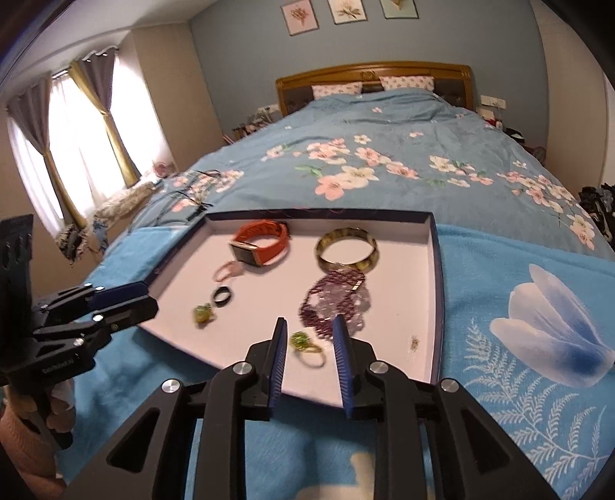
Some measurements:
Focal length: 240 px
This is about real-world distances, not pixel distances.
1. Tell me the distance between pixel (426,99) and pixel (336,96).
0.72 metres.
2. Tell me the distance between pixel (311,152) and pixel (453,189).
0.40 metres.
3. Tell me the distance between pixel (362,84) and pixel (177,134).
1.91 metres.
4. Estimate depth: pixel (453,189).
0.44 metres.
5. Which is further off, pixel (143,344) or pixel (311,152)?
Pixel (311,152).
